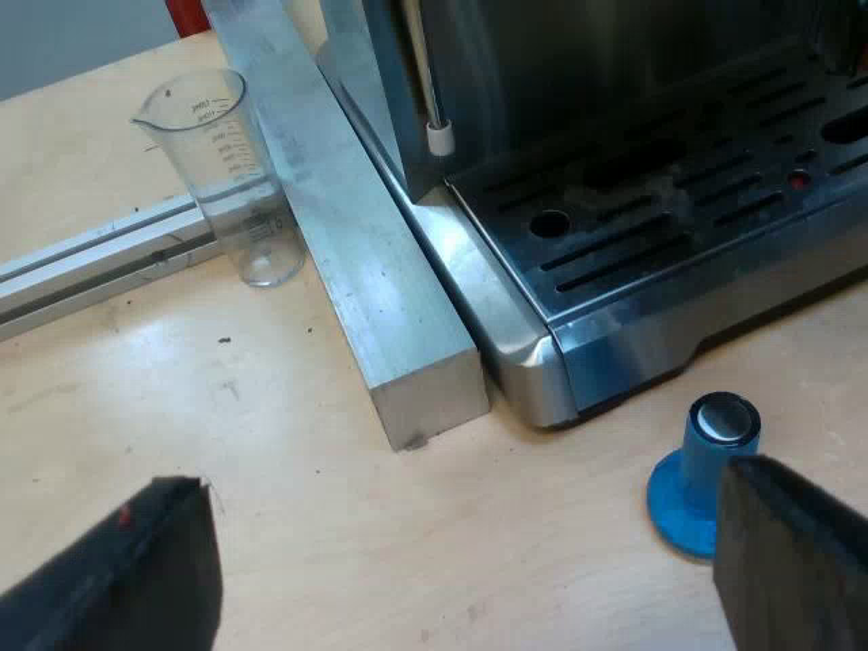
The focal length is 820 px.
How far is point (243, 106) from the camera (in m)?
0.40
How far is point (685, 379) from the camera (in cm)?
39.1
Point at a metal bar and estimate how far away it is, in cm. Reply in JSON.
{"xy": [353, 258], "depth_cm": 40.7}
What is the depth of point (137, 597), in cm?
9.3
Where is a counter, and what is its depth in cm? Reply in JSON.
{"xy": [299, 475], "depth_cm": 39.4}
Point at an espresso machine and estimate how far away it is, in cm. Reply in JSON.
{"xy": [651, 204], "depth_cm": 38.9}
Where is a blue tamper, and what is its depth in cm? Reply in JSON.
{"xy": [705, 468], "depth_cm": 30.3}
